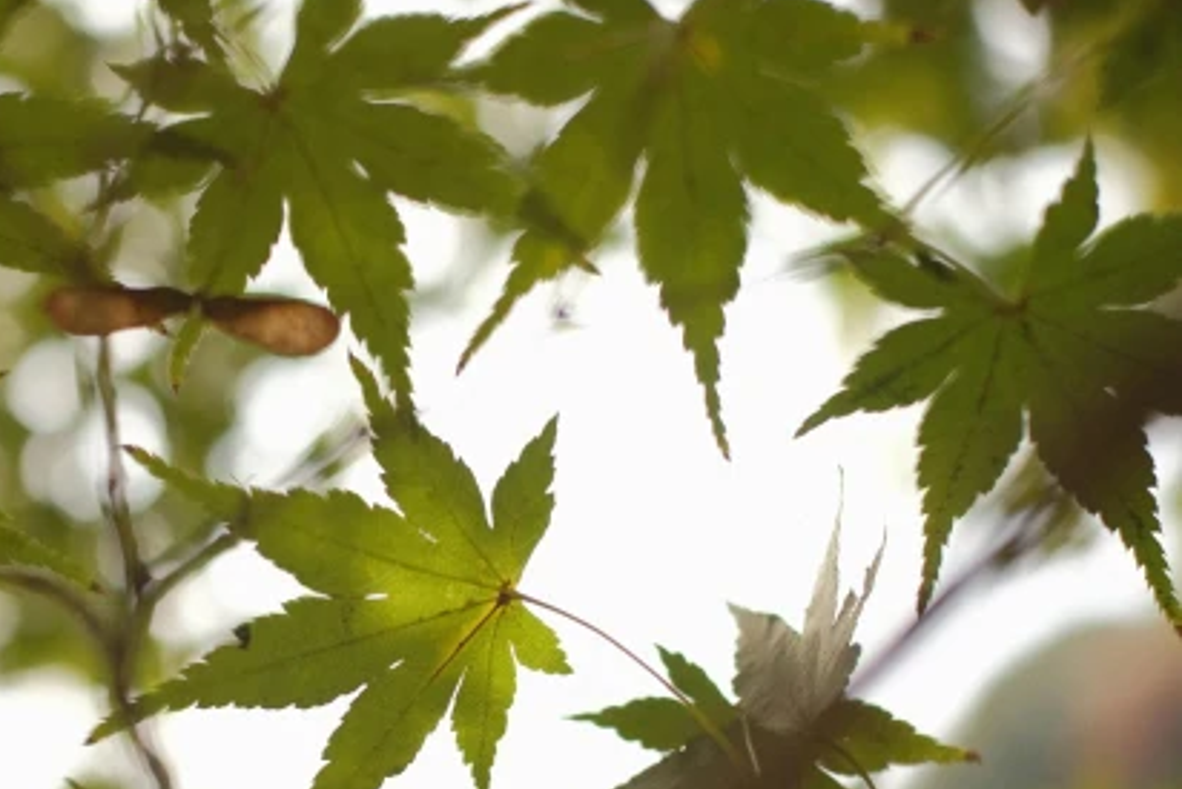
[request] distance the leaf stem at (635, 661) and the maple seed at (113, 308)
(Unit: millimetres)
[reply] Approximately 72 millimetres
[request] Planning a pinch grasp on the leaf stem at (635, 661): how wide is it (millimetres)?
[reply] Approximately 1 millimetre
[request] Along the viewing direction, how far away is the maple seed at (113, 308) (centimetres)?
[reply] Approximately 19.5 centimetres
